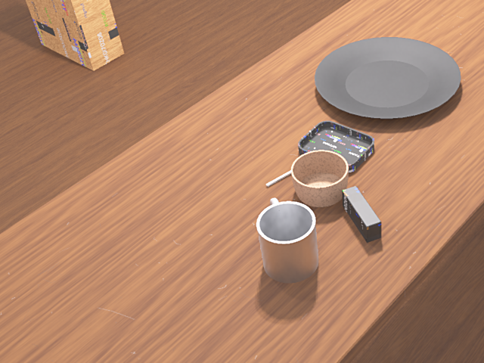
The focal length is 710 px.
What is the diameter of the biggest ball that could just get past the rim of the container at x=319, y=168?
8.1 cm

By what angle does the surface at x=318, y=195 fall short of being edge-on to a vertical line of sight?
4 deg

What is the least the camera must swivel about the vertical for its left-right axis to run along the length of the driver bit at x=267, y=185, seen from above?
34 deg

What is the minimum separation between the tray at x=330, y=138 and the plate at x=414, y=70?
2.8 cm

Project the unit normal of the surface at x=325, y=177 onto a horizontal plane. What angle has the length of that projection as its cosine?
90 deg

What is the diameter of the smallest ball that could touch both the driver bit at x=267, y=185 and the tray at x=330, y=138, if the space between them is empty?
3.2 cm

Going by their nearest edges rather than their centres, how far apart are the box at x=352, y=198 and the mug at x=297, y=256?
7.2 cm

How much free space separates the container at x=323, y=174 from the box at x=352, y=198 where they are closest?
0.7 cm

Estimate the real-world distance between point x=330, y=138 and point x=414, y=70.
24.7 cm

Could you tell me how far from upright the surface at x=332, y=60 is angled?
70 deg

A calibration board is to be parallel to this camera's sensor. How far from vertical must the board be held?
41 deg

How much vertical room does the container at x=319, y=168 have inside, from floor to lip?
4.0 cm

